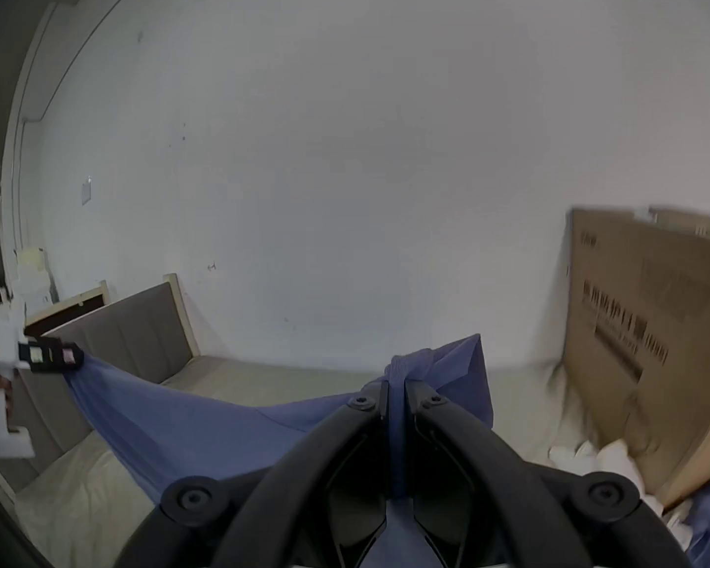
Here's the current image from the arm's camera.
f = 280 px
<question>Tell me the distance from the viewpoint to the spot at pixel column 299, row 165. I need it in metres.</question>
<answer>0.815 metres</answer>
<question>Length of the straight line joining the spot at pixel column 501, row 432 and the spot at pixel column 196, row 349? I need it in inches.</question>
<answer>50.5 inches</answer>
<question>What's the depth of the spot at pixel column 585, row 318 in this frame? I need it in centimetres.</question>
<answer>55.0 centimetres</answer>
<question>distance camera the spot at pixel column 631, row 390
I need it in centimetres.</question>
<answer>32.5 centimetres</answer>
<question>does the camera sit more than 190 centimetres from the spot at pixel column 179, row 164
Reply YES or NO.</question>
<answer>NO</answer>
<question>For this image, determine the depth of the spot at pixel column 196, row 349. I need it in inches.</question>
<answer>47.7 inches</answer>
